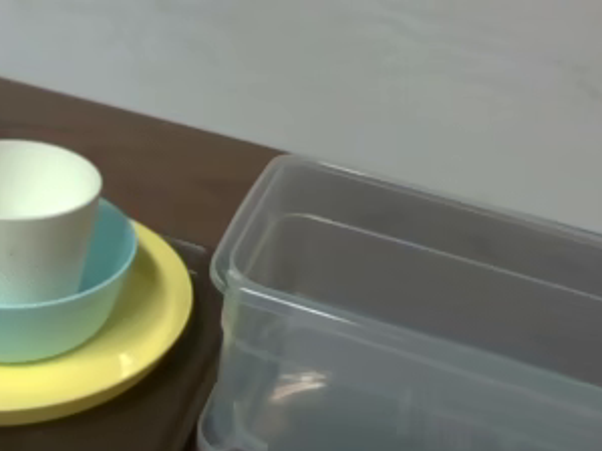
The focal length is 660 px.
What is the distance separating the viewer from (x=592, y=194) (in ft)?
1.94

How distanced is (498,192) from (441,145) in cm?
6.9

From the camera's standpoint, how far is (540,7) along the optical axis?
0.53 meters

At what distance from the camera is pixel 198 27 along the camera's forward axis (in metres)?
0.59

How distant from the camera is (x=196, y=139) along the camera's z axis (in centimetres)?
60.9

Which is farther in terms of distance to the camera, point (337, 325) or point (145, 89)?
point (145, 89)

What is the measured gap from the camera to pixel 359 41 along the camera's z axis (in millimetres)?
570

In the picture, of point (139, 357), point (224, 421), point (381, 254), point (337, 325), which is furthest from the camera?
point (381, 254)

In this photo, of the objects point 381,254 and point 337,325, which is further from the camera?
point 381,254

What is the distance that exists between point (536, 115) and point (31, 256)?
0.44m

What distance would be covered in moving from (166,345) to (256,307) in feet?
0.36

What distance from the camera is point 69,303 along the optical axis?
0.30m

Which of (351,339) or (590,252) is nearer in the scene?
(351,339)

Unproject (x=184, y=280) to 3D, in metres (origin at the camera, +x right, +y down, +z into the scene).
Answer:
(-0.070, 0.033, 0.390)

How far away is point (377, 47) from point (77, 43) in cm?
28.4

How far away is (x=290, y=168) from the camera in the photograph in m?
0.34

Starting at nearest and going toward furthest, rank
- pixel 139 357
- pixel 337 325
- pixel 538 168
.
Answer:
pixel 337 325 < pixel 139 357 < pixel 538 168

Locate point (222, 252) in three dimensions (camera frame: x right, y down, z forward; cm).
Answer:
(-3.2, 1.1, 26.8)

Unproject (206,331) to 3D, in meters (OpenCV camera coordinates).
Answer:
(-0.054, 0.060, 0.373)

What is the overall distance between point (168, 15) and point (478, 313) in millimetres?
391

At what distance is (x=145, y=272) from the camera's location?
1.306 feet

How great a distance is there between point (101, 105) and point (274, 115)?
16.9cm

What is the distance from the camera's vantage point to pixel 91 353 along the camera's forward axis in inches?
13.21
